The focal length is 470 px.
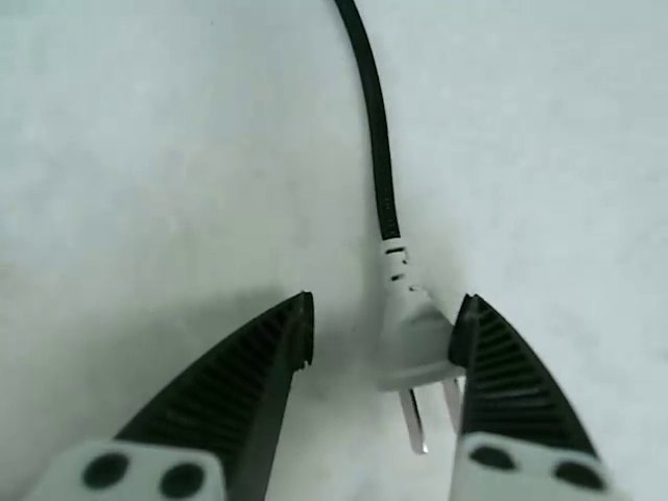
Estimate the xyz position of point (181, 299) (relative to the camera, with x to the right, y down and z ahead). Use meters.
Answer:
(-0.046, 0.014, 0.133)

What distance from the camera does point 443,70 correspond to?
0.151 metres

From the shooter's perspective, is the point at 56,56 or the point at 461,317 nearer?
the point at 461,317

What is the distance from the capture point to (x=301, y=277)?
0.136m

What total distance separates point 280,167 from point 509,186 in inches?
2.78

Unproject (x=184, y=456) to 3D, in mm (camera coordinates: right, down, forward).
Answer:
(-26, 34, 77)

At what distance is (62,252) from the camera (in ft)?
0.435

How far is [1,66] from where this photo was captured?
5.51 inches

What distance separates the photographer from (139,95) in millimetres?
142

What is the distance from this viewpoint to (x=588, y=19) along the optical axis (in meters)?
0.158

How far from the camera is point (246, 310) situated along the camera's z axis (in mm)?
133

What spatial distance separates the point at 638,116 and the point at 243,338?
14.2 centimetres

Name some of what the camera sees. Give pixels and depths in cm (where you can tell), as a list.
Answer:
- white two-prong plug (416, 346): 12.7 cm
- black cord (375, 125)

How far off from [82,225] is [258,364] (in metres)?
0.070

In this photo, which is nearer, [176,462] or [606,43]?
[176,462]

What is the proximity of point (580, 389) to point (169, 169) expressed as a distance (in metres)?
0.136

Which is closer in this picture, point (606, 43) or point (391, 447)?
point (391, 447)

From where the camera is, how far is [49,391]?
0.126m
